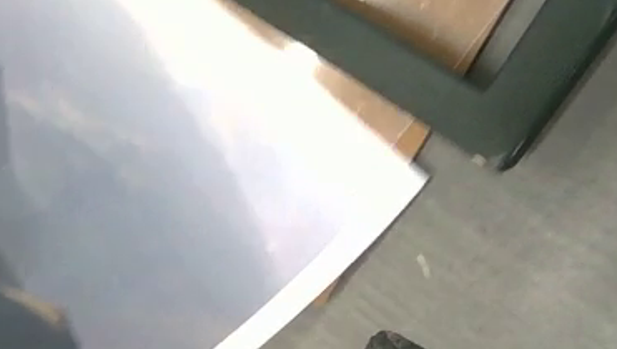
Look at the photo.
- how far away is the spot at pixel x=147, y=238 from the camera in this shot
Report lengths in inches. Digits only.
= 13.2
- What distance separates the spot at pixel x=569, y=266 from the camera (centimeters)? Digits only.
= 28.4
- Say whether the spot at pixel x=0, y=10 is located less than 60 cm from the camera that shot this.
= Yep.
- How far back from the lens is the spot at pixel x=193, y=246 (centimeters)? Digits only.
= 33.5
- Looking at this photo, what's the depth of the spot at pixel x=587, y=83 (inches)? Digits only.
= 10.8
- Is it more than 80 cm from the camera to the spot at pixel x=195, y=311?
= Nope.
